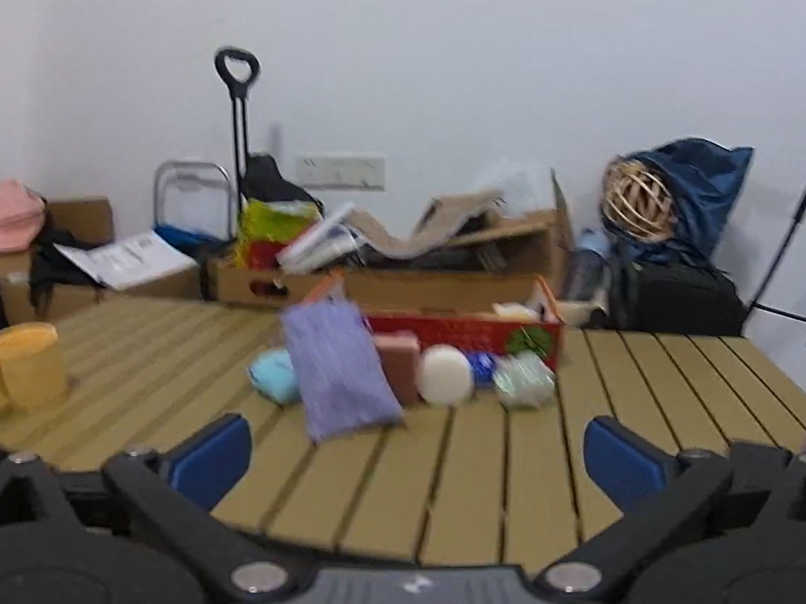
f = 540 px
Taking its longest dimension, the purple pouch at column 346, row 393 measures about 13.8 cm.
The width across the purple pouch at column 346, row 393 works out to 8.5 cm.
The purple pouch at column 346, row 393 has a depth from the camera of 51.7 cm.
